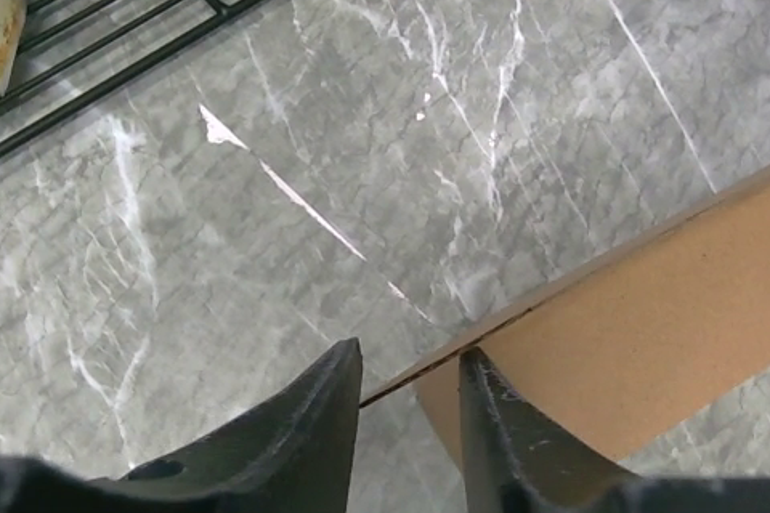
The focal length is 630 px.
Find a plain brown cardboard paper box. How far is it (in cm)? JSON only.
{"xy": [631, 343], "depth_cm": 18.7}
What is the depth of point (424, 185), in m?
0.28
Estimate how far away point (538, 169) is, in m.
0.30
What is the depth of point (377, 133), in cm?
28.7
